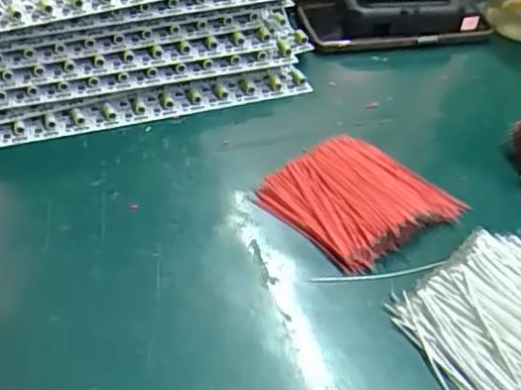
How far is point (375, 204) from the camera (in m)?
0.375
